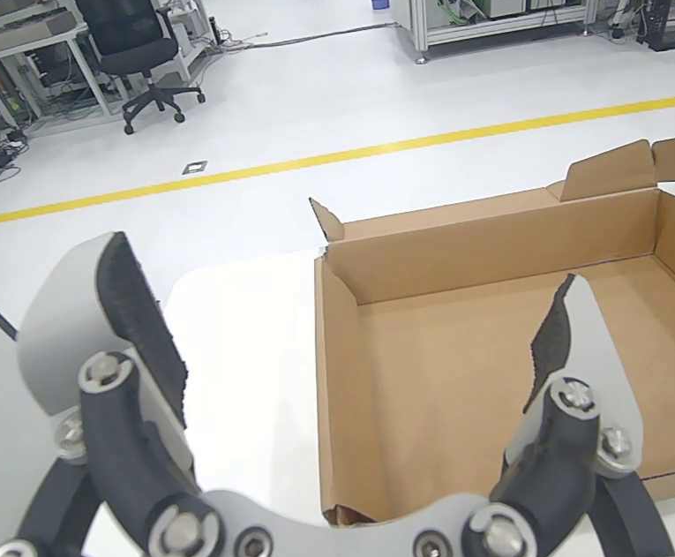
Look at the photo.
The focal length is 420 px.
Q1. What distance is the surface at <18, 41> from the camera at? Reply in plain English.
A1. From where the picture was taken, the surface at <18, 41> is about 288 centimeters away.

Q2. From the camera's point of view, is the surface at <292, 367> or the surface at <242, 161> farther away? Reply in plain English.
A2. Of the surface at <242, 161> and the surface at <292, 367>, the one farther from the camera is the surface at <242, 161>.

Q3. Is the surface at <356, 518> or is the surface at <547, 159> the farther one from the camera? Reply in plain English.
A3. In terms of distance to the camera, between the surface at <356, 518> and the surface at <547, 159> the larger belongs to the surface at <547, 159>.

Q4. The surface at <603, 94> closer than the surface at <254, 365>? Answer yes or no.
A4. No.

